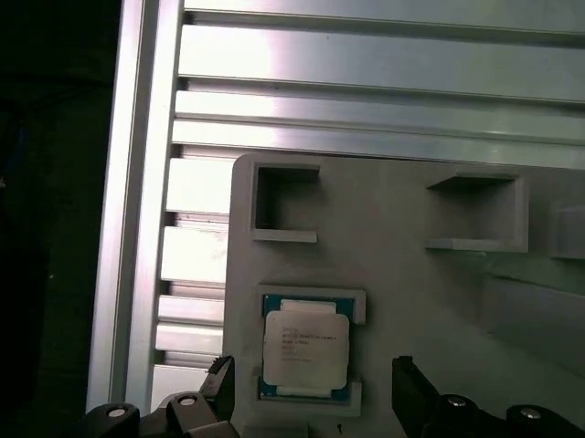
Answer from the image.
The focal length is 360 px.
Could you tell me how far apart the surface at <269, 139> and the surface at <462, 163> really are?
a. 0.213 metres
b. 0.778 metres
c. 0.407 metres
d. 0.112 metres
d.

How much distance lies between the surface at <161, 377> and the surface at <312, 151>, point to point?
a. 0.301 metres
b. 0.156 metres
b.

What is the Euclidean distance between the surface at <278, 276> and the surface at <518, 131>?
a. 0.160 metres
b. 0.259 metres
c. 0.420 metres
a.

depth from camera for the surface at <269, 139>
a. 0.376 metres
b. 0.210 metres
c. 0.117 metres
b.

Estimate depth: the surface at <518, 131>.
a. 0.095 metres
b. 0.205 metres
b.

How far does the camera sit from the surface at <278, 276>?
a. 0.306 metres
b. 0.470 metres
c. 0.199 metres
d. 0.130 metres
c.

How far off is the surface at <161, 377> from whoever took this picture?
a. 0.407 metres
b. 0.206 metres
b.

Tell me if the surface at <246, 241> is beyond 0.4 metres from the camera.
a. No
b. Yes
a.

